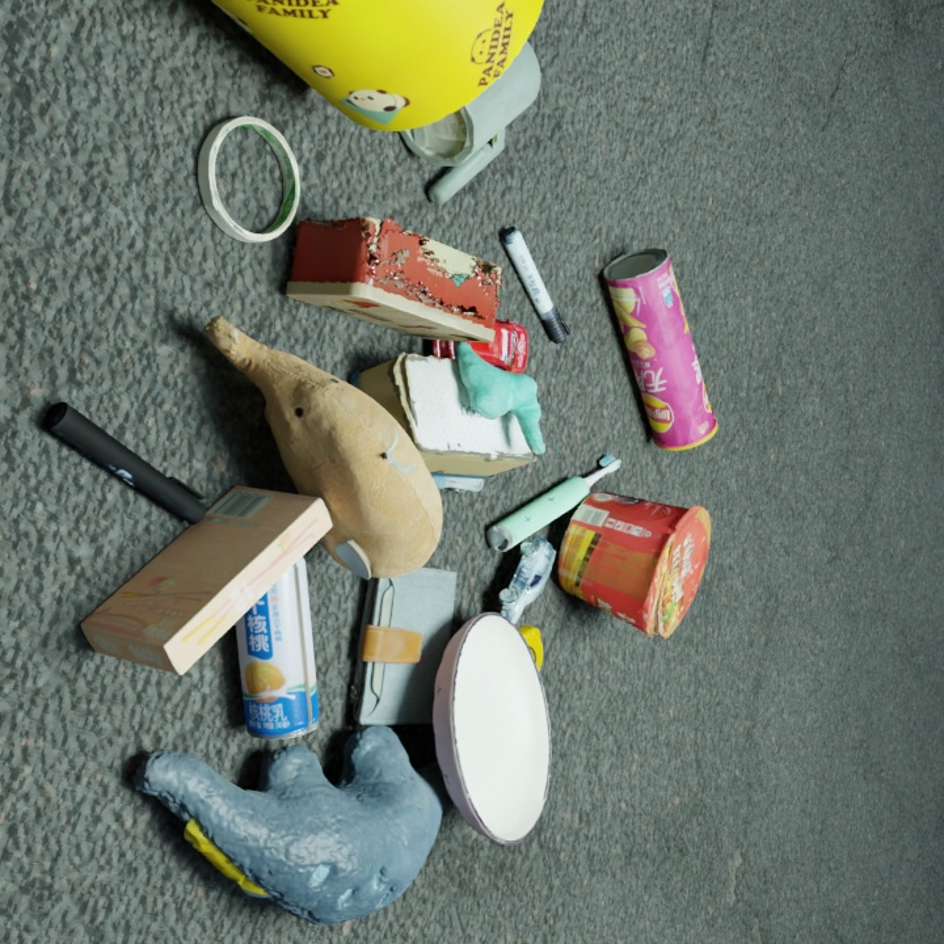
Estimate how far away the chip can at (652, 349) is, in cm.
126.9
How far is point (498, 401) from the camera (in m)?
0.964
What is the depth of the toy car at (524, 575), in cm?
111.1
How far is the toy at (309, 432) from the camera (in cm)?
83.3
